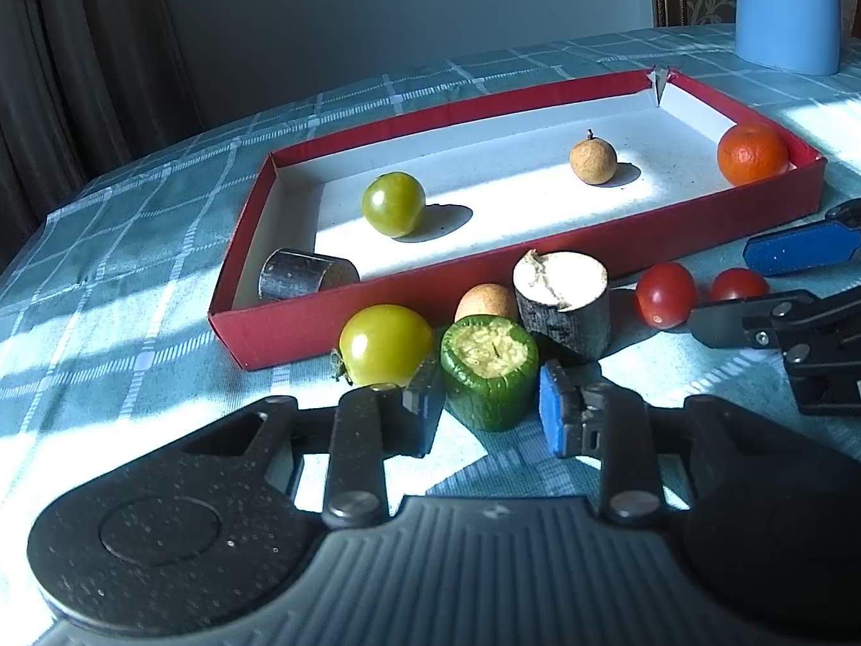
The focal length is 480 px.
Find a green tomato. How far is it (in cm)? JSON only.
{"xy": [396, 200], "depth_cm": 24.4}
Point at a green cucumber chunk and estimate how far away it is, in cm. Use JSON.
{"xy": [488, 357], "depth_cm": 14.6}
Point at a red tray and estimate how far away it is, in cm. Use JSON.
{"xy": [492, 157], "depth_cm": 32.8}
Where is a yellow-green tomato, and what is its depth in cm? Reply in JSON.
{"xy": [385, 342], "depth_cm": 15.9}
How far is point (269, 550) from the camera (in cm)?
4.8
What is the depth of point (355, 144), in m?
0.330
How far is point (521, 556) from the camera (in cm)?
5.1
